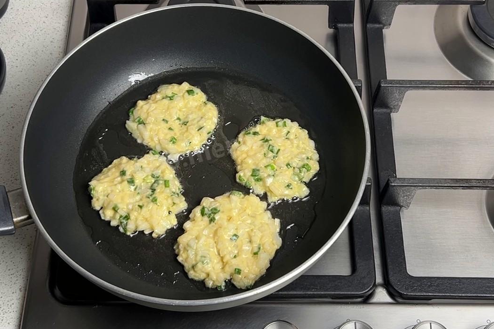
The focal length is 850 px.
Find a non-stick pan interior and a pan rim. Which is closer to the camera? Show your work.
Non-stick pan interior: pixel (239, 95), depth: about 76.4 cm
Pan rim: pixel (208, 300), depth: about 60.3 cm
Depths: 60.3 < 76.4
Closer to the camera: pan rim
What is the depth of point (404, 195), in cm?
66.7
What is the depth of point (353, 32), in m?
0.757
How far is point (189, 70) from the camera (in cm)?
78.4
